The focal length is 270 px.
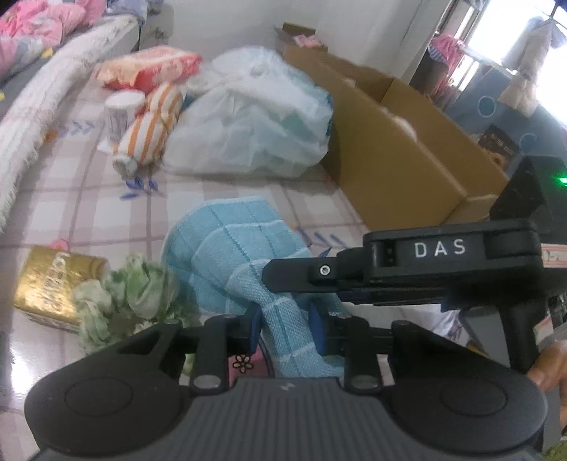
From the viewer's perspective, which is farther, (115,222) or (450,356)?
(115,222)

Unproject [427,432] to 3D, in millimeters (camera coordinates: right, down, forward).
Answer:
(30, 41, 37)

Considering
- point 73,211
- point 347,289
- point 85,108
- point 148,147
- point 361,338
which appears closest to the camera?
point 361,338

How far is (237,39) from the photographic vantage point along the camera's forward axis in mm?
1522

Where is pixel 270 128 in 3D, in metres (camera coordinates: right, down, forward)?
(-0.013, -0.102, 0.253)

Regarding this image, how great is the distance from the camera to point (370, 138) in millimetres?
277

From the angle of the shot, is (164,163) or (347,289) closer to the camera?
(347,289)

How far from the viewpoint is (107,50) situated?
0.482m

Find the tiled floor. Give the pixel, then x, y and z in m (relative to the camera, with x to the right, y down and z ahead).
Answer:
[70,198], at (-0.215, -0.035, 0.203)

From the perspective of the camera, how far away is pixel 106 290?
0.420ft

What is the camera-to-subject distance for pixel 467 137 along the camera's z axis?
0.394 meters

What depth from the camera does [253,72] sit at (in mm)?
260

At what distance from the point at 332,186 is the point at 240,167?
129 mm

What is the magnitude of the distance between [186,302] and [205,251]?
1.73 inches

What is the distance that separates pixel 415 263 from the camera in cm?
8.9

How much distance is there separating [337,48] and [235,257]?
1.884m

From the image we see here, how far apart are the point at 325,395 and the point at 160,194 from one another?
0.807ft

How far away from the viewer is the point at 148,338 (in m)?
0.079
